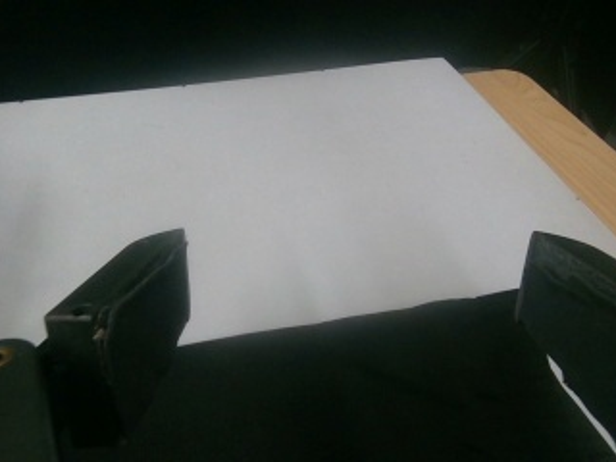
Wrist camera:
Query: How far away does point (262, 355) sit from the point where this was shot? No need to be exact.
Result: Around 199 millimeters
Query: For the log: distance between point (516, 102) and point (384, 274)? No need to be exact.
Result: Around 272 millimeters
Query: What's the difference between how far point (516, 102) is and how far point (480, 205) is from the camera? No need to be exact.
Result: Around 125 millimeters
